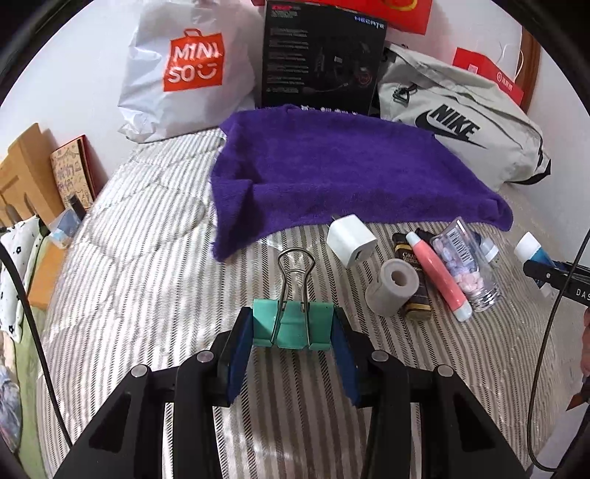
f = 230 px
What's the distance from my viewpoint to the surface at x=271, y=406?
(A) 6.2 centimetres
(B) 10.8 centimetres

(B)

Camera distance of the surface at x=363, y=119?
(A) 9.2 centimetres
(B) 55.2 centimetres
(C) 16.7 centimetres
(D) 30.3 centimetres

(D)

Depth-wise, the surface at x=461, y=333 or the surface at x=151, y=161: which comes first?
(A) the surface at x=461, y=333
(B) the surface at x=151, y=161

(A)

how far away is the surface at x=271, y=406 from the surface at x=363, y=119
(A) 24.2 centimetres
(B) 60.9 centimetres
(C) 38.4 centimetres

(C)

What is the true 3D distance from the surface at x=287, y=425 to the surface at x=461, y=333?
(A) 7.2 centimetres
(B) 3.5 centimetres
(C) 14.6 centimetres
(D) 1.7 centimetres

(C)

